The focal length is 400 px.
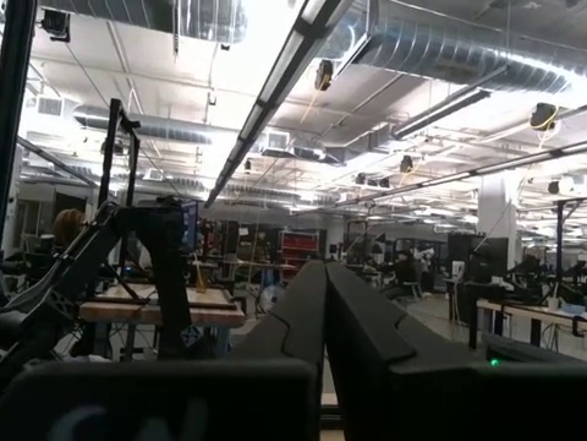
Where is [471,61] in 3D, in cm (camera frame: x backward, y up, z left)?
(-241.0, 97.5, -109.4)

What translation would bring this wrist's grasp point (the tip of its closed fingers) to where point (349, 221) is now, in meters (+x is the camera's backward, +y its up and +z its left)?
(-4.788, 0.012, -0.680)

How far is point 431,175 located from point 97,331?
4.028 m

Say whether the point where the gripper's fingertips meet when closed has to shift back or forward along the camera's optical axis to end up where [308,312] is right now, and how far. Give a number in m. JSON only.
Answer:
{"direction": "back", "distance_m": 0.035}

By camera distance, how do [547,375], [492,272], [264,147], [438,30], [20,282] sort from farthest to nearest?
[264,147] > [492,272] > [438,30] > [20,282] > [547,375]

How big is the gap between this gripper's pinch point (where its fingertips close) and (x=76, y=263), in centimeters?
51.6

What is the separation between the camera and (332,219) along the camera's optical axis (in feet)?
16.151

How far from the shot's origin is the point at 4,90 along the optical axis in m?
0.605

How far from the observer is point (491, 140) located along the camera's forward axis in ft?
13.464

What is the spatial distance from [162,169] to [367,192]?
2.419 metres

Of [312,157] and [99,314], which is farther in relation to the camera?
[312,157]

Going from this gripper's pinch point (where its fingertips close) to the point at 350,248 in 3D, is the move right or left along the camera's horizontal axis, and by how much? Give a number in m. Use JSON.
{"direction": "right", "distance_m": 0.664}

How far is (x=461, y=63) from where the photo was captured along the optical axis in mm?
2421

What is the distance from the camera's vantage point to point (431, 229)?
4.972m

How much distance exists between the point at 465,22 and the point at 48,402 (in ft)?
9.068

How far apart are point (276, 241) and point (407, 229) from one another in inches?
66.80

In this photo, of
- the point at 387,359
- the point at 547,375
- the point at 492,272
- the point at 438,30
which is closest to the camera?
the point at 547,375

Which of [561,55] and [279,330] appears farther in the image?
[561,55]

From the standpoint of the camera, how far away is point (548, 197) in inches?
166.27

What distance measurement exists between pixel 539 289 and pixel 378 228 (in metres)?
2.318

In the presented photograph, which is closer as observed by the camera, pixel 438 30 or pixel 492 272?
pixel 438 30

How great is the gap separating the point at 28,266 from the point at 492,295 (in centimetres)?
283.8

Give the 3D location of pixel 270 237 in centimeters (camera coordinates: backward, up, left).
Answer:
(-446.6, -18.5, 26.0)

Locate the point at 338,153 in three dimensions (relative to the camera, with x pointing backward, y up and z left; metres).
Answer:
(-4.568, 0.776, -0.516)

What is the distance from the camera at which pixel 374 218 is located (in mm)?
4899

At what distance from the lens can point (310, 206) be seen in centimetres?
486.4

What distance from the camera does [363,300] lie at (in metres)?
0.080
